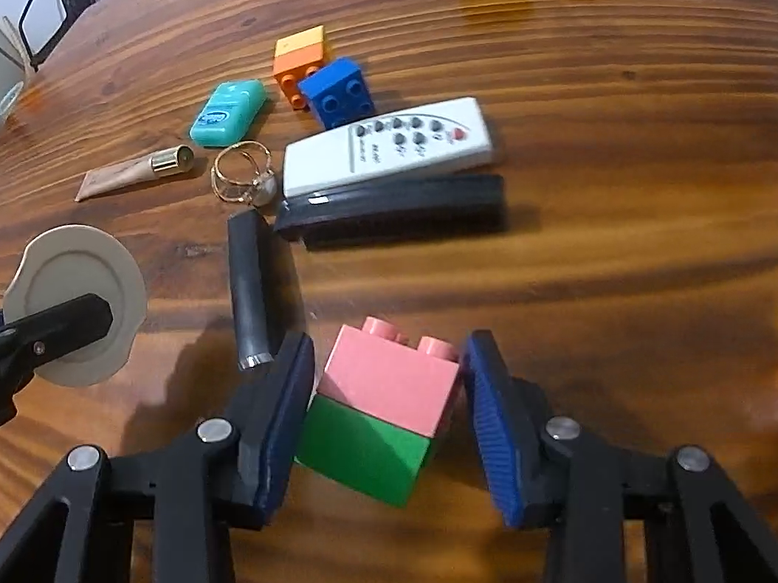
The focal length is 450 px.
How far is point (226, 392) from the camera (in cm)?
18.8
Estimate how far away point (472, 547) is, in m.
0.131
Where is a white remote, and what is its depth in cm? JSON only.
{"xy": [388, 148], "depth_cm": 21.7}
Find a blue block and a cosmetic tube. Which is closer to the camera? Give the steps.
Blue block: pixel (338, 93), depth ≈ 23.3 cm
Cosmetic tube: pixel (137, 174), depth ≈ 27.3 cm
Depths: 23.3 < 27.3
Closer: blue block
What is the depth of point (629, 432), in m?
0.137
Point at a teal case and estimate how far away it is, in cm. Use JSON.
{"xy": [227, 113], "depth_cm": 26.7}
